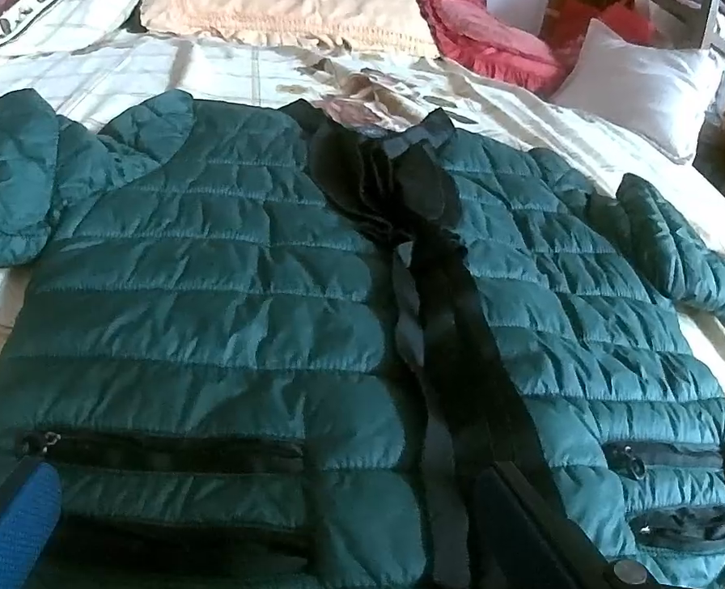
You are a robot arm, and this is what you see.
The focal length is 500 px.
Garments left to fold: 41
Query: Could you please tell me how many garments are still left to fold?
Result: 41 garments
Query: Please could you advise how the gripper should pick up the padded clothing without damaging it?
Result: Grip the fabric gently, avoiding the zips.
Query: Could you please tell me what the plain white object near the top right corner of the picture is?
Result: A pillow
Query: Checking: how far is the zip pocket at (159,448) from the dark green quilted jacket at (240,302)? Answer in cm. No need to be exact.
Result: About 9 centimeters apart.
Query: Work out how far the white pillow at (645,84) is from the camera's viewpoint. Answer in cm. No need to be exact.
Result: That's 90 centimeters.
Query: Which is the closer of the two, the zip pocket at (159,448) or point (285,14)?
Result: The closer one is the zip pocket at (159,448).
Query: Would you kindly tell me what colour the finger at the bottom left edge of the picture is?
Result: The finger at the bottom left edge is blue.
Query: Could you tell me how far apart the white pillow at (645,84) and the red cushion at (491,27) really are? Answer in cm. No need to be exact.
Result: That's roughly 38 centimeters.
